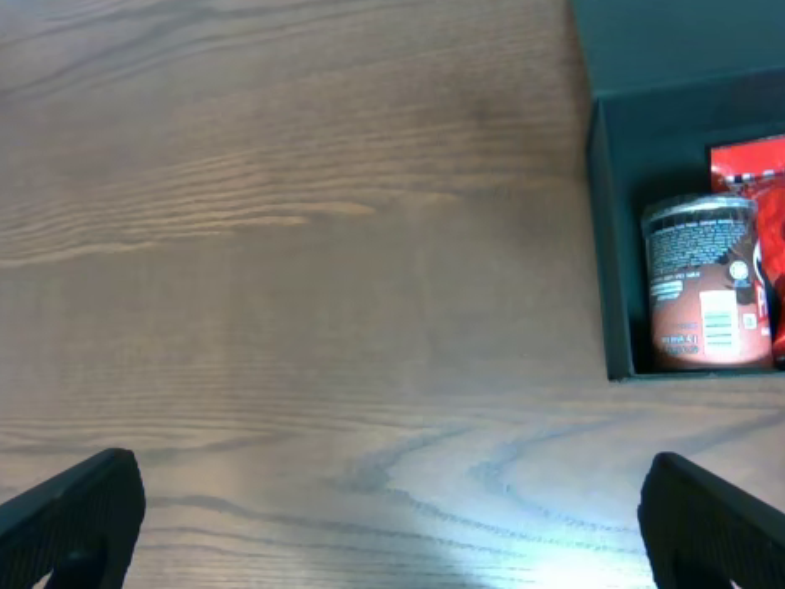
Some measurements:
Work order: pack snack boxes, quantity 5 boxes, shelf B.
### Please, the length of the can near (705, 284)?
Approximately 0.102 m.

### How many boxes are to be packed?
5 boxes

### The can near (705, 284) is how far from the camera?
Approximately 0.318 m.

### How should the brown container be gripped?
Gently, around its sides

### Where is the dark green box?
The dark green box is on the wooden table.

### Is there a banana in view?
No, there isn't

